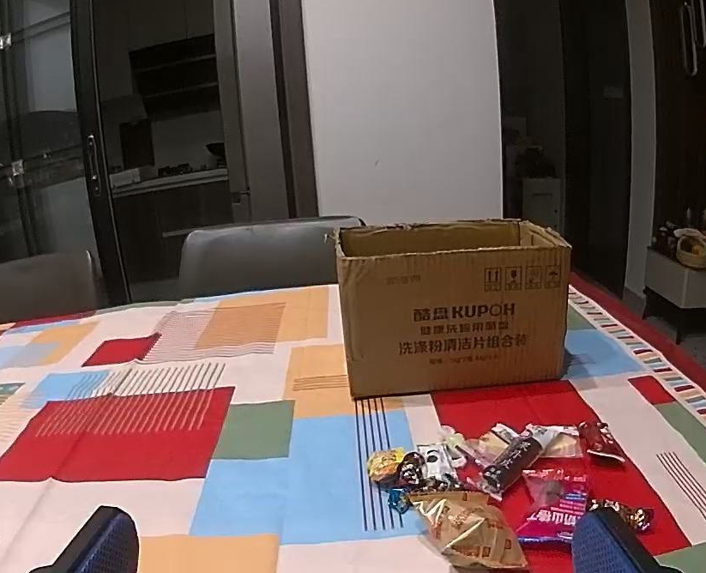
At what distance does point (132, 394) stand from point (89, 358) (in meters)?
0.176

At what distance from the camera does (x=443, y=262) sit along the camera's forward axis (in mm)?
494

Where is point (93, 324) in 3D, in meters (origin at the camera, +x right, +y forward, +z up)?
(-0.457, 0.853, -0.056)

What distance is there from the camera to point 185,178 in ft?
11.333

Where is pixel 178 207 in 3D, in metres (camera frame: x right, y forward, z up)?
(-1.222, 3.577, 0.584)

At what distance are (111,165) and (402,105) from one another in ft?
10.229

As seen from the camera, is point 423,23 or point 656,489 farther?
point 423,23

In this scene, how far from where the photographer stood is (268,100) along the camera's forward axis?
1662mm

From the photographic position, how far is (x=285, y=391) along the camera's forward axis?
1.876ft

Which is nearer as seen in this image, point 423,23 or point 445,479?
point 445,479

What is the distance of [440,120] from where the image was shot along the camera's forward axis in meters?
1.587

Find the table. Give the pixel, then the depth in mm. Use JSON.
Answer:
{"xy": [105, 464], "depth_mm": 449}

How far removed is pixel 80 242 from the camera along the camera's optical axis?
176.7 centimetres

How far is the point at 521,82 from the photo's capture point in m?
3.777

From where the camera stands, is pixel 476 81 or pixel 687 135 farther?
pixel 687 135

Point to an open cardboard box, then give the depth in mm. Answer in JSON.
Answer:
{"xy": [452, 305], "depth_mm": 509}

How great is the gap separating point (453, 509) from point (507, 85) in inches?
162.52

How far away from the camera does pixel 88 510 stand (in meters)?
0.381

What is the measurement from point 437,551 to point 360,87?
145.9cm
